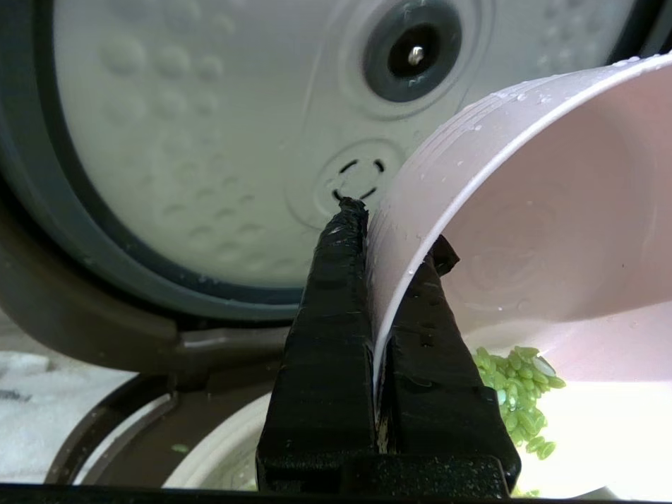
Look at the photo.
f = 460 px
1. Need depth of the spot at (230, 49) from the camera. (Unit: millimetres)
Roughly 127 millimetres from the viewpoint.
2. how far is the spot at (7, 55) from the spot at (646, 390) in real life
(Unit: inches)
About 8.5 inches, straight-line.
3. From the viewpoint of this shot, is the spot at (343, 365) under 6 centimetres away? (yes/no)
No.
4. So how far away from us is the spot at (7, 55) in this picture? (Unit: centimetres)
Approximately 10.7 centimetres.
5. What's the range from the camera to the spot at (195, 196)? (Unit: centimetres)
15.7 centimetres.
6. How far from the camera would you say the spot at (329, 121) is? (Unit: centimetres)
Depth: 15.9 centimetres.
